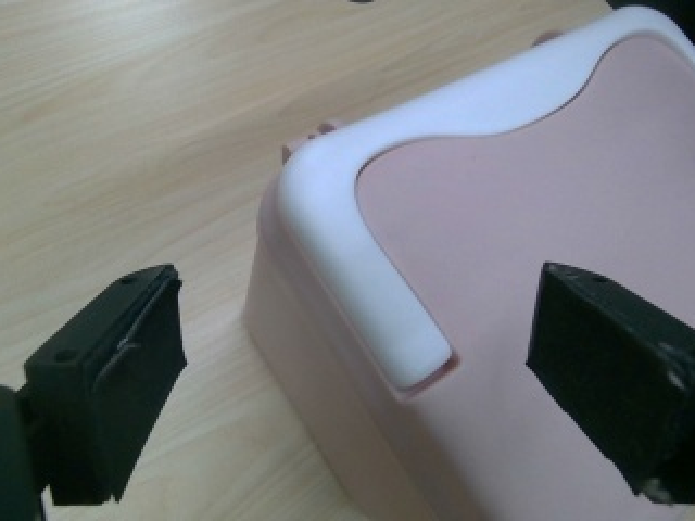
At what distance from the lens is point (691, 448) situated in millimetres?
70

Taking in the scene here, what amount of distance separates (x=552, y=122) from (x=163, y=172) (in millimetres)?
224

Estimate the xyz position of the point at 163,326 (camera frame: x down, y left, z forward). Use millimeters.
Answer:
(12, 34, 85)

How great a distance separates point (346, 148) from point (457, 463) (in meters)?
0.096

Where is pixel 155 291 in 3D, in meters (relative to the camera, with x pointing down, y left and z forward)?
(0.006, 0.036, 0.085)

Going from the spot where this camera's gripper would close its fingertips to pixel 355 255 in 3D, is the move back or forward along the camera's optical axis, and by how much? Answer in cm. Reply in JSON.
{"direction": "forward", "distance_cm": 2.2}

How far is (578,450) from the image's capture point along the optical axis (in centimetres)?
13.4

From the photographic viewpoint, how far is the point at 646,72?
0.205 meters

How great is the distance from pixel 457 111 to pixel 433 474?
0.386ft

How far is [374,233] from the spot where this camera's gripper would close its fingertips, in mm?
32

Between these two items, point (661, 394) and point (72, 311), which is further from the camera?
point (72, 311)

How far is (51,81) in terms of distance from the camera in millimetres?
294

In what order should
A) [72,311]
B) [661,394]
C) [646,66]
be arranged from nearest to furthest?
[661,394]
[646,66]
[72,311]

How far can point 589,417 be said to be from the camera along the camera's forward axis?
8.4 cm

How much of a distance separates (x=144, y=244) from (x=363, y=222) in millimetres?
183

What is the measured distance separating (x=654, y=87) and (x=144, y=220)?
265 mm

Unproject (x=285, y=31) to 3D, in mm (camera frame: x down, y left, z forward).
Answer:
(-180, 49, 365)

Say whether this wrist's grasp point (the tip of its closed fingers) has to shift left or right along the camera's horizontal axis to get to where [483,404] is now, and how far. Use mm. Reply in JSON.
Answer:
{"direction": "right", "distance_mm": 36}

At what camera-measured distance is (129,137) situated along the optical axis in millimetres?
295

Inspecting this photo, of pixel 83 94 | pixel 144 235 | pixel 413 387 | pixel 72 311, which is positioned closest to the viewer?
pixel 413 387

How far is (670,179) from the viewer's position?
188 millimetres

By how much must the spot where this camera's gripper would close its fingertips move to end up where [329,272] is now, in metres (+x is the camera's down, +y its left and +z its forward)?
(-0.004, 0.006, 0.021)

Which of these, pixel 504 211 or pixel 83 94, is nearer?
pixel 504 211

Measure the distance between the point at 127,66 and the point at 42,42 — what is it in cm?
5.8

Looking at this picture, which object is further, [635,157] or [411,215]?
[635,157]

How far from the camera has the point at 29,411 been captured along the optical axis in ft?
0.205

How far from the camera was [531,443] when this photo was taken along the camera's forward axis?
0.430 feet
